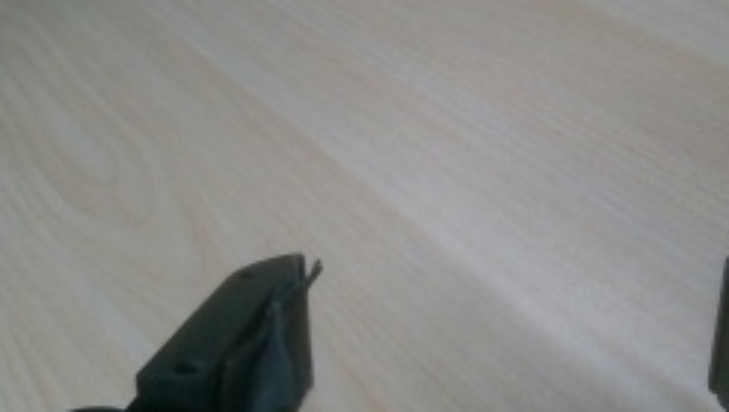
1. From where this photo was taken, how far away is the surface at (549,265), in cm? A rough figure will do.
Maybe 14 centimeters.
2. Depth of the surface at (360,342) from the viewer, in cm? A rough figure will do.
Roughly 15 centimeters from the viewpoint.
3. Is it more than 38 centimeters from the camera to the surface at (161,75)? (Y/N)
N.
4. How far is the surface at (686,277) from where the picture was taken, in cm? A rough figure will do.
Its depth is about 13 centimeters.
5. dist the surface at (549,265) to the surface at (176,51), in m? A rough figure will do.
Straight line: 0.15 meters.
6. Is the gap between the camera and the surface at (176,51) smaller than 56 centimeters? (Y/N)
Y.
